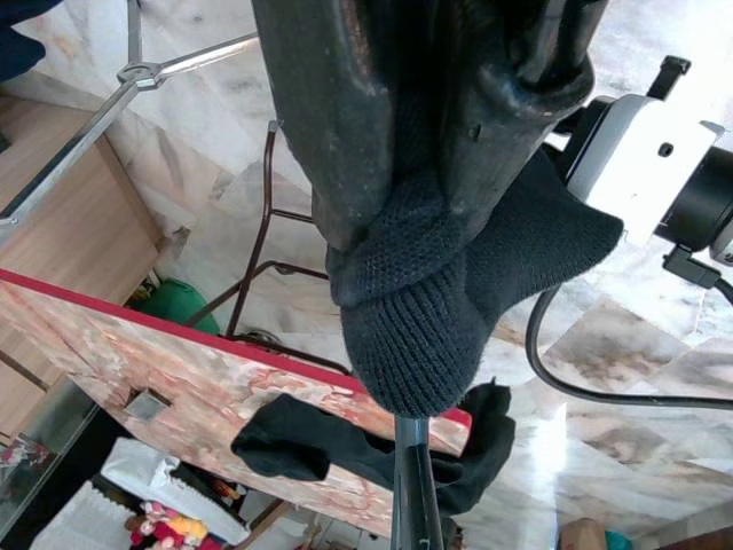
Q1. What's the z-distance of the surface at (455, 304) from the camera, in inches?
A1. The surface at (455, 304) lies at roughly 2.9 inches from the camera.

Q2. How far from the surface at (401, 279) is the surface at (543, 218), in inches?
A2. Taking depth into account, the surface at (543, 218) and the surface at (401, 279) are 2.7 inches apart.

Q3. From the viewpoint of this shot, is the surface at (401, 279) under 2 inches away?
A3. No.

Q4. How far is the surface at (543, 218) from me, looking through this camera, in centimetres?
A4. The camera is separated from the surface at (543, 218) by 12.1 centimetres.

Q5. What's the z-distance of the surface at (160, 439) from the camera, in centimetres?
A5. From the viewpoint of this photo, the surface at (160, 439) is 127.5 centimetres away.

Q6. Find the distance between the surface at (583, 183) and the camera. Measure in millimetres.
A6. From the lens, the surface at (583, 183) is about 180 millimetres away.

